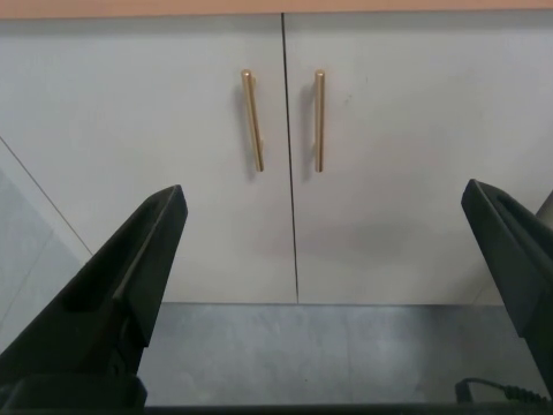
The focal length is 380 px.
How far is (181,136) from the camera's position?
46.9cm

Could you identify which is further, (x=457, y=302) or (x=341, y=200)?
(x=457, y=302)

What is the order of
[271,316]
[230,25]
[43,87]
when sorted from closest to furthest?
[230,25], [43,87], [271,316]

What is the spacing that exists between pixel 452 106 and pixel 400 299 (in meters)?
0.491

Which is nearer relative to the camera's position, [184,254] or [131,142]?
[131,142]

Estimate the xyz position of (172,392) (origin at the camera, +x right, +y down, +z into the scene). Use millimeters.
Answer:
(-227, 404, 821)

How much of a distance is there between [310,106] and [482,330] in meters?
0.763

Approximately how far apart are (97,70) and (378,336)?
78.3cm

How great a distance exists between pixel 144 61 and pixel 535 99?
0.428 metres

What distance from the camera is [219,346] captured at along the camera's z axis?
0.878 metres

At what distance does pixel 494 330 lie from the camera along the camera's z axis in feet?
2.849

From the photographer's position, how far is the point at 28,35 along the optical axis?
1.253 feet

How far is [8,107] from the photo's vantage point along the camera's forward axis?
45.3 centimetres

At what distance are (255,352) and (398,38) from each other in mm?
732

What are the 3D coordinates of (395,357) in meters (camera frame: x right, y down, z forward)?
(0.275, 0.347, 0.843)

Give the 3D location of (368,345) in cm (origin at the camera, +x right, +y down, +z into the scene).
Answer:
(21.6, 32.4, 86.5)

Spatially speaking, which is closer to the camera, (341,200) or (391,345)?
(341,200)

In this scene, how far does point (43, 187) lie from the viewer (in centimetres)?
56.1

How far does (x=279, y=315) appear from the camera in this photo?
920 millimetres

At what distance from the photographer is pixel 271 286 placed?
2.488 feet

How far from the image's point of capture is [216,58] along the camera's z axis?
38.6 cm

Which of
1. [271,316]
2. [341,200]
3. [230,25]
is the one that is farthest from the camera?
[271,316]

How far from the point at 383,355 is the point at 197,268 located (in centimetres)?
47.6
